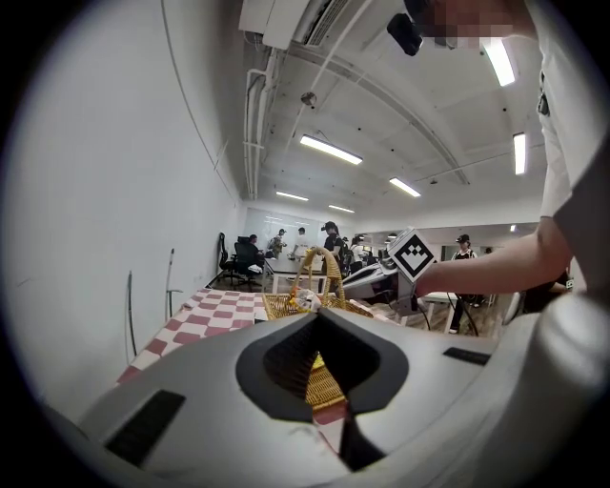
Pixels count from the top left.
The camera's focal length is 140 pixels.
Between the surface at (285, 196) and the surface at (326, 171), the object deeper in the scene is the surface at (285, 196).
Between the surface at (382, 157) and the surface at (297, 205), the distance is 3.36m.
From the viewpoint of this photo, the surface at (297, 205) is 5.42m away.
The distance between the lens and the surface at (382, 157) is 3.16m.
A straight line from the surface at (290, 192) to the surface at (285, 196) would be 0.28m long.
